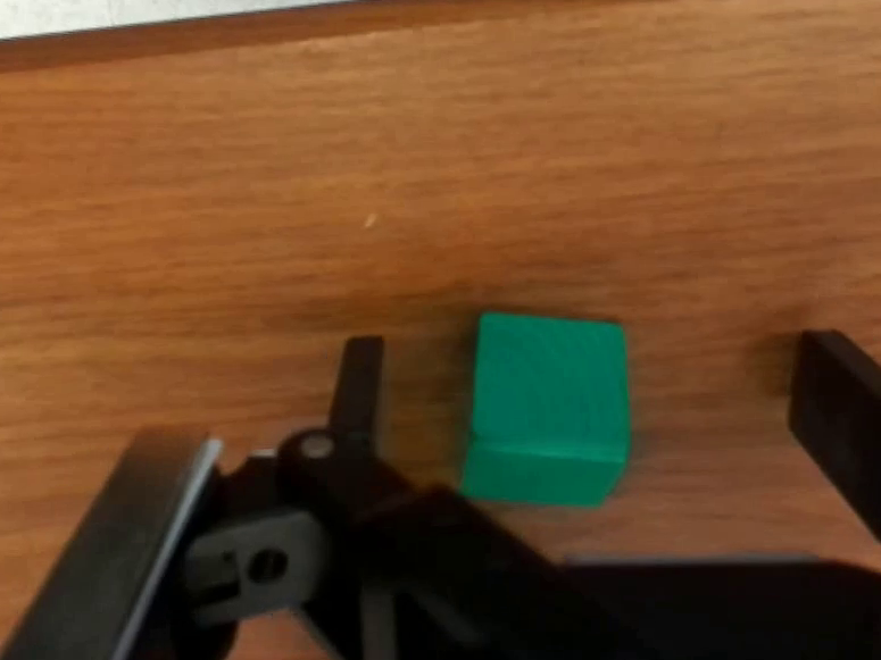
How far should the jaws open to grab the green triangular prism at (x=548, y=402)?
Answer: 28 millimeters.
